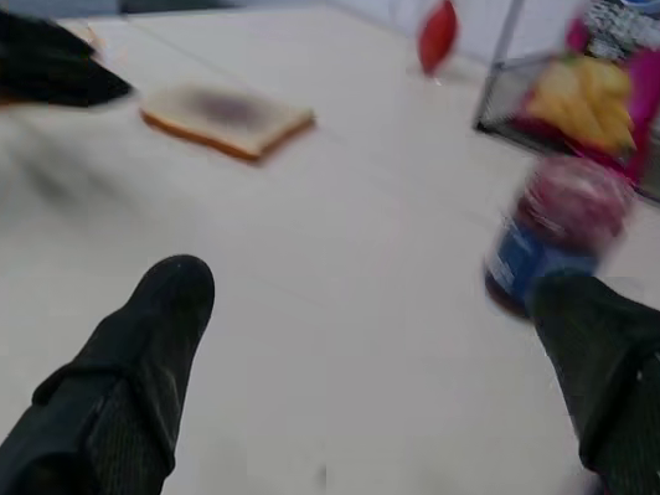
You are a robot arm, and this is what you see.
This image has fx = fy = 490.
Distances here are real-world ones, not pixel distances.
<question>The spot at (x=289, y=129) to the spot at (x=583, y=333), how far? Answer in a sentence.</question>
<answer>The real-world distance between the spot at (x=289, y=129) and the spot at (x=583, y=333) is approximately 372 millimeters.</answer>
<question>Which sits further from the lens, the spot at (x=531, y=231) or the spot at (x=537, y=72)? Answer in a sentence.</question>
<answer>Out of the spot at (x=537, y=72) and the spot at (x=531, y=231), the one further from the camera is the spot at (x=537, y=72).</answer>
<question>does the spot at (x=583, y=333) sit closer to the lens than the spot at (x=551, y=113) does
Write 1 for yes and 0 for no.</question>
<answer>1</answer>
